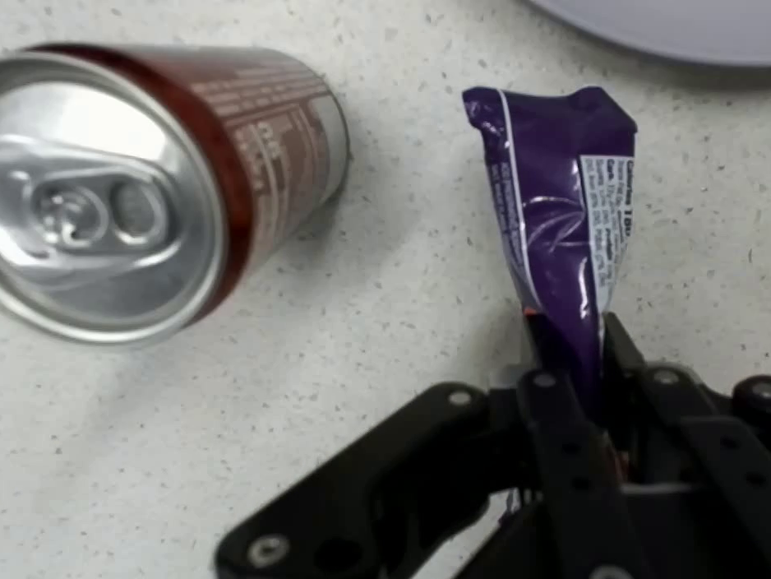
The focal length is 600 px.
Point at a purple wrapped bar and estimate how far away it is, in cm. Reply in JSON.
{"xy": [560, 206], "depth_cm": 14.2}
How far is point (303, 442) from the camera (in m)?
0.247
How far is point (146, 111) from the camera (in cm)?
9.9
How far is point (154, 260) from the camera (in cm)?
10.9
